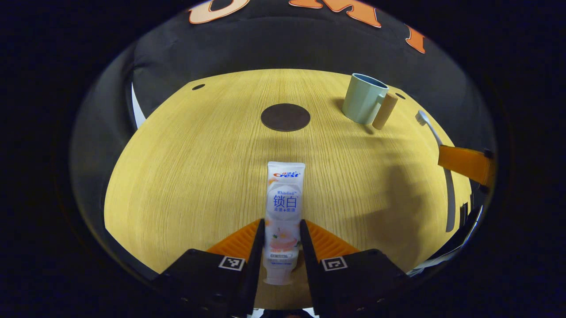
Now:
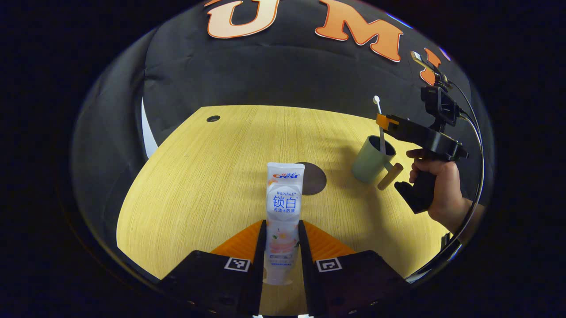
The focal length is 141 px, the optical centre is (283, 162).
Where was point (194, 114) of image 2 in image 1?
[181, 89]
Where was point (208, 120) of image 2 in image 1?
[193, 89]
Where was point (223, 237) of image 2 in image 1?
[186, 189]
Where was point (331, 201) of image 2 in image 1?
[317, 143]
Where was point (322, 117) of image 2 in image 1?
[309, 76]
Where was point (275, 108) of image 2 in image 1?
[260, 72]
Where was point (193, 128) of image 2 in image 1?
[179, 99]
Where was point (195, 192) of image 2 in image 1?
[169, 148]
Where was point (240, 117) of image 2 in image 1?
[224, 83]
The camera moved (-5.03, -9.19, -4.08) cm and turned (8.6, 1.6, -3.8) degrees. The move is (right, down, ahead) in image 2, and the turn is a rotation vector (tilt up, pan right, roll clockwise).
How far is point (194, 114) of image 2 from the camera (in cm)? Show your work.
In image 1: (181, 89)
Lens distortion: too large to triangulate
Depth by eye ≈ 53.4 cm
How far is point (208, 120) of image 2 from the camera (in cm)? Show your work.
In image 1: (193, 89)
Lens distortion: too large to triangulate
Depth by eye ≈ 49.1 cm
